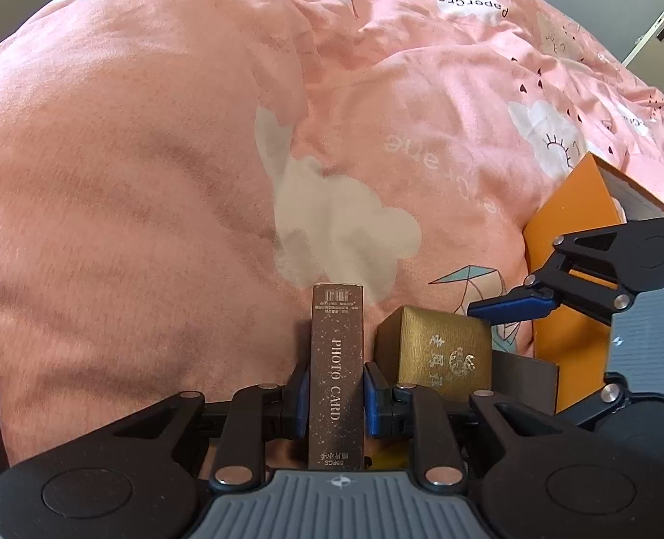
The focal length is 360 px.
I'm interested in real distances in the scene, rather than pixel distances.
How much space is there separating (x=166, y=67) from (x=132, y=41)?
0.99 inches

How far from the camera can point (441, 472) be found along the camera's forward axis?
2.23 inches

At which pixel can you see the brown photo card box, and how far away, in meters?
(336, 374), 0.145 meters

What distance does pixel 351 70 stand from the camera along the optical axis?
30.2cm

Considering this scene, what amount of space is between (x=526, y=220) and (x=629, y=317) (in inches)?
9.20

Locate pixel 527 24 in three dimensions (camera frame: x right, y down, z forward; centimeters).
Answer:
(39.0, -50.5, 52.0)

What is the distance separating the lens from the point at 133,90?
0.109 m

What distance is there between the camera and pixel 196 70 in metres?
0.138

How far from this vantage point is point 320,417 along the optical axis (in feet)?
0.445

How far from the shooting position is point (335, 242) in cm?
22.9

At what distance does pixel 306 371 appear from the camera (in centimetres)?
14.1

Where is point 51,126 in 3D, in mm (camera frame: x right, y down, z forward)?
(-93, -49, 84)

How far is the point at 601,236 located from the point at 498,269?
0.124 m

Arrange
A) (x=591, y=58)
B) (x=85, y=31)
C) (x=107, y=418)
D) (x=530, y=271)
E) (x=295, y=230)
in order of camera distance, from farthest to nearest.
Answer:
1. (x=591, y=58)
2. (x=530, y=271)
3. (x=295, y=230)
4. (x=85, y=31)
5. (x=107, y=418)

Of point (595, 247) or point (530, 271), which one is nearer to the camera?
point (595, 247)

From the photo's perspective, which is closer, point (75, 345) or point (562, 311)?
point (75, 345)

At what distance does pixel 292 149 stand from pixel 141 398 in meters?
0.202

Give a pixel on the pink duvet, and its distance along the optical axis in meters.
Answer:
(146, 181), 0.109 meters

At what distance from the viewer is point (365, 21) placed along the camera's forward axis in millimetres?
368
